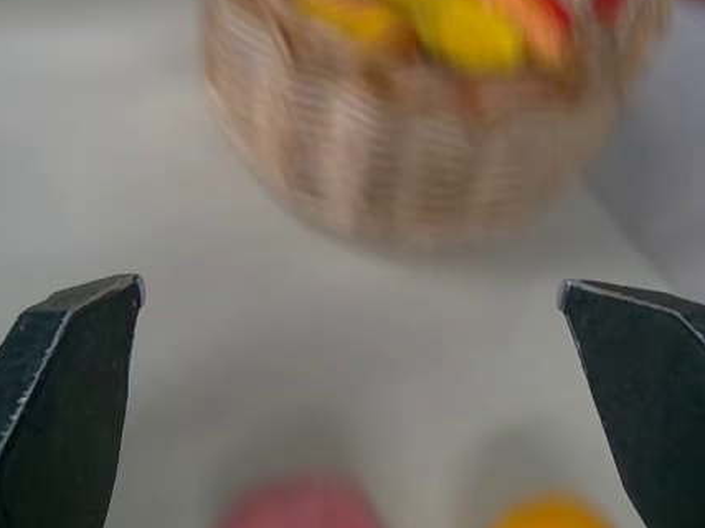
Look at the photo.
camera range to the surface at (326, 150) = 246 mm
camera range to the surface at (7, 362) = 66 mm
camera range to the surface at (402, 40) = 294 mm
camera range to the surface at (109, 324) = 84 mm
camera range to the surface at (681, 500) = 80 mm
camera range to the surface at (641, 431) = 87 mm
